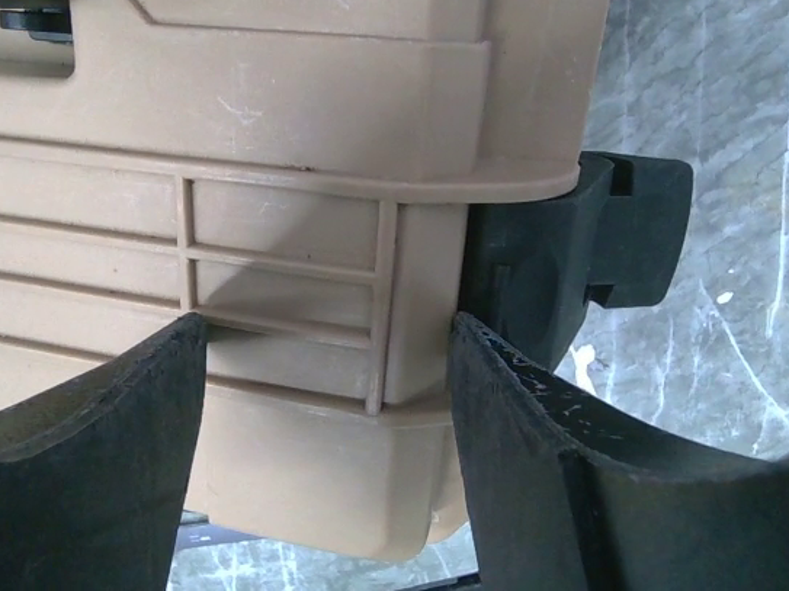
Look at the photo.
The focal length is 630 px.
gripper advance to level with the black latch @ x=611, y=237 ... 0.038 m
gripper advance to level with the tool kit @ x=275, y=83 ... 0.025 m
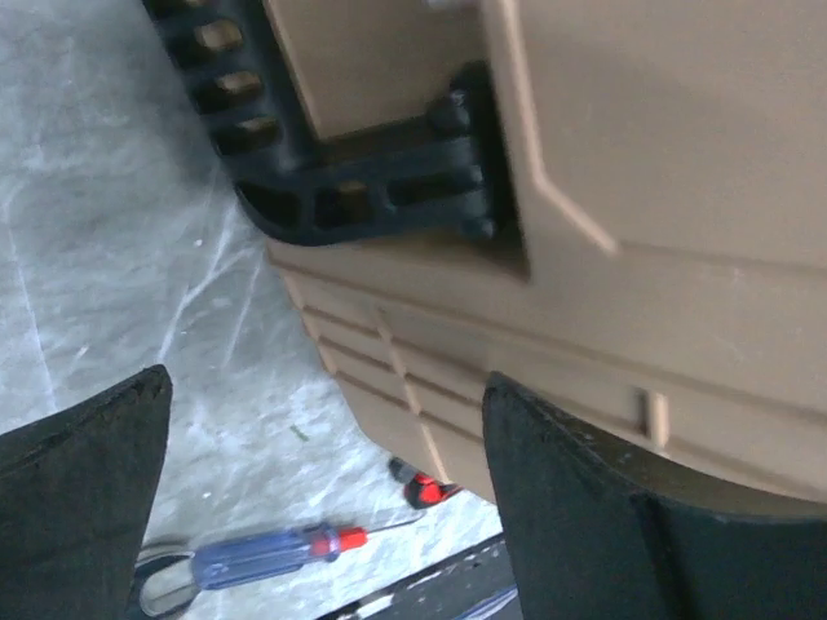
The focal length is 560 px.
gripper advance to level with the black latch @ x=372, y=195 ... 0.026 m
